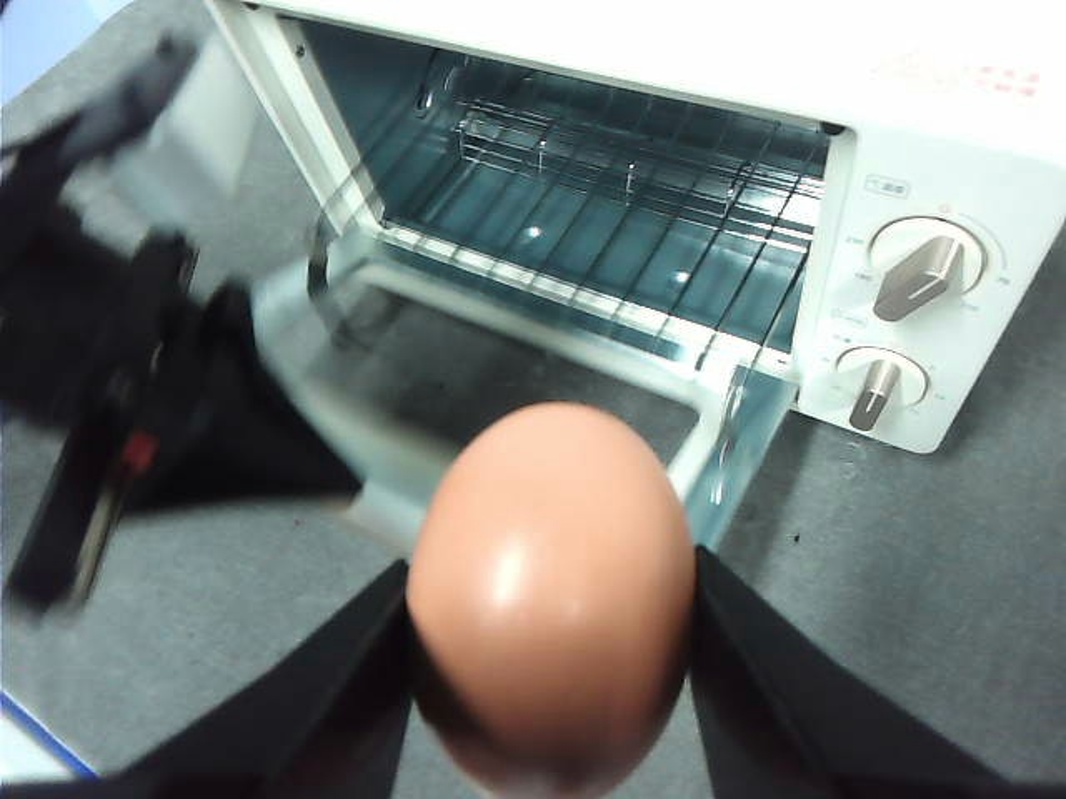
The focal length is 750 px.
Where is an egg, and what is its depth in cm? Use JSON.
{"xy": [553, 575], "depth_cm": 9.3}
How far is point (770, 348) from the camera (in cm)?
35.5
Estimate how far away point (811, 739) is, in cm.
7.1
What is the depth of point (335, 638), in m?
0.093
